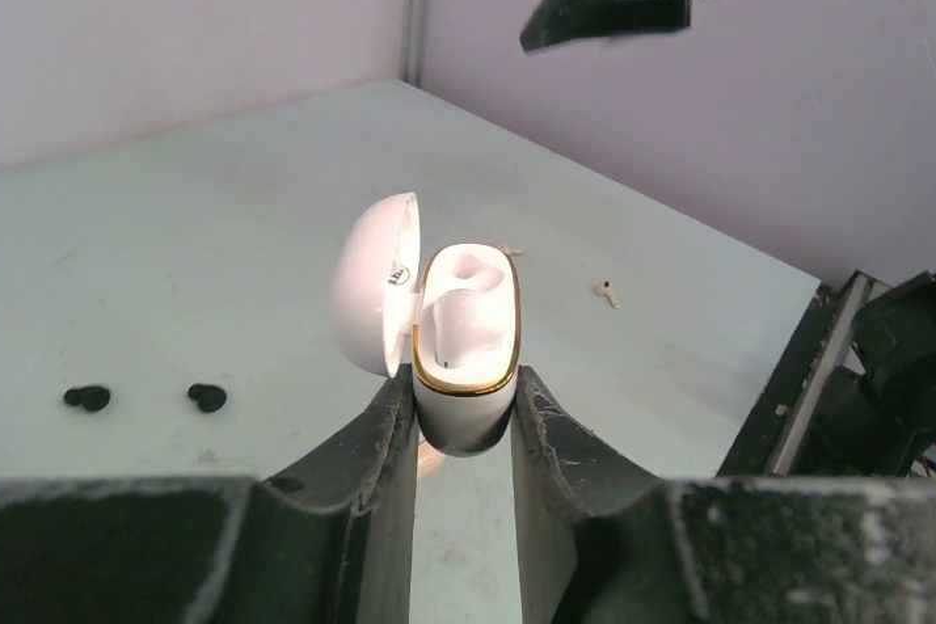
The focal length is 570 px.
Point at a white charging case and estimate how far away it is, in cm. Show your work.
Position in the image: (454, 308)
Edge pixels: (352, 228), (513, 396)
Size in pixels = √((513 - 352)² + (396 - 228)²) = 233 px
Real size ≈ 4.9 cm
Depth = focal length · real size / size in pixels = 570 · 4.9 / 233 = 12.0 cm
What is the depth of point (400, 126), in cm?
78.6
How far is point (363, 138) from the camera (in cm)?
74.1
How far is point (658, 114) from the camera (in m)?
0.728
